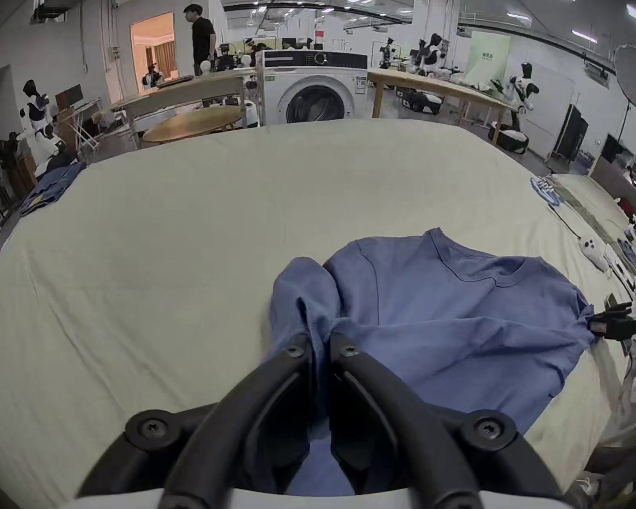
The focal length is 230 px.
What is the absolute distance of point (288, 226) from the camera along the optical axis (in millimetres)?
349

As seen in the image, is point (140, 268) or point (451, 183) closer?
point (140, 268)

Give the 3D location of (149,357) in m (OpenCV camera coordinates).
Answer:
(-0.186, 0.119, 0.195)

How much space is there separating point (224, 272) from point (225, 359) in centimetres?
11.5

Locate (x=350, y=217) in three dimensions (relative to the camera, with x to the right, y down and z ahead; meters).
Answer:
(0.054, -0.061, 0.372)

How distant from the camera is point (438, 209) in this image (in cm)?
40.0

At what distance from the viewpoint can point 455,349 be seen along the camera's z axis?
16.9 centimetres

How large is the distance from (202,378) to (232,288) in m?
0.11

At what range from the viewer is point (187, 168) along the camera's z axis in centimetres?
48.6

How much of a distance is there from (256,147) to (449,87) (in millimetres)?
1478

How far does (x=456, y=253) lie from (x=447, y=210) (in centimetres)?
17.7

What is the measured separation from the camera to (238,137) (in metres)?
0.63

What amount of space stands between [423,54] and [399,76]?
3.30 meters

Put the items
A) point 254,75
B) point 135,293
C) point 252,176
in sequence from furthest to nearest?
1. point 254,75
2. point 252,176
3. point 135,293

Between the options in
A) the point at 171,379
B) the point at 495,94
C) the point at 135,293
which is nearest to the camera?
the point at 171,379

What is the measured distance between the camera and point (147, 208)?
0.37 m

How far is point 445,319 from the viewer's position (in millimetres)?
184

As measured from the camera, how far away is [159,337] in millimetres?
214

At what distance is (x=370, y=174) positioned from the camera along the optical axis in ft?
1.57

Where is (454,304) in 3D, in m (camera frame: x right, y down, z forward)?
(0.135, 0.052, 0.201)

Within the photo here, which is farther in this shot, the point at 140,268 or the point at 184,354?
the point at 140,268

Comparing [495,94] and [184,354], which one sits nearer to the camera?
[184,354]

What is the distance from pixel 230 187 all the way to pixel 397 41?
6.96 meters
